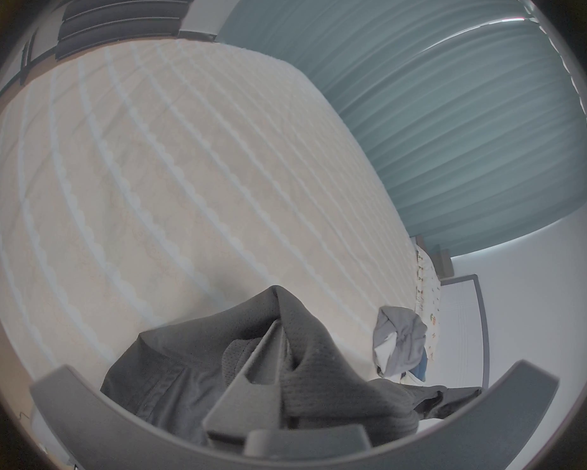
> Tell me how far into the scene pixel (438, 188) sits, measured from the camera. I need it in mm. A rough figure will do. Digits only.
1017
> Say how far pixel (341, 174) is from pixel (234, 112). I need it in mm. A rough figure will do. Digits only.
405
> Is pixel (375, 158) at less than 600 millimetres from the camera?
No
> distance from camera to pixel (386, 314), in mm? A rough figure will do. Digits only.
446
> Give the depth of pixel (196, 225) relative to the camera. I need it in mm. A rough figure will do. Digits only.
212
> Between pixel (341, 174) and pixel (234, 112), what's closest to the camera?
pixel (234, 112)
